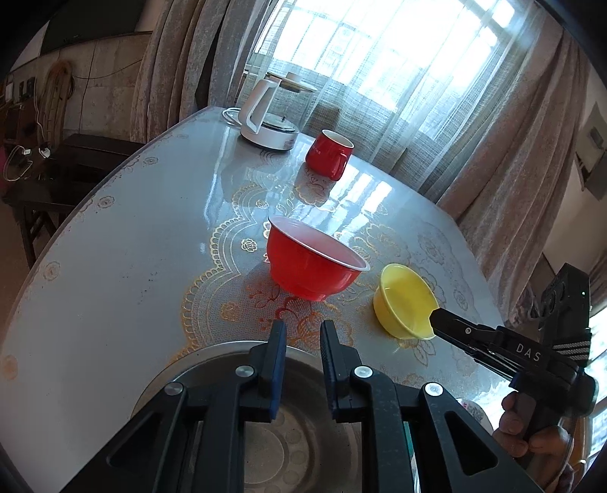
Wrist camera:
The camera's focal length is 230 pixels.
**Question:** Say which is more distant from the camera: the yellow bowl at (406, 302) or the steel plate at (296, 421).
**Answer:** My answer is the yellow bowl.

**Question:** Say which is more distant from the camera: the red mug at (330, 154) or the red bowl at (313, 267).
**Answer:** My answer is the red mug.

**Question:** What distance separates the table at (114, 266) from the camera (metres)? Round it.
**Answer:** About 0.19 metres from the camera.

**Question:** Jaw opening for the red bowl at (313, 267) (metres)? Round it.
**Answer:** Best guess: 0.09 metres.

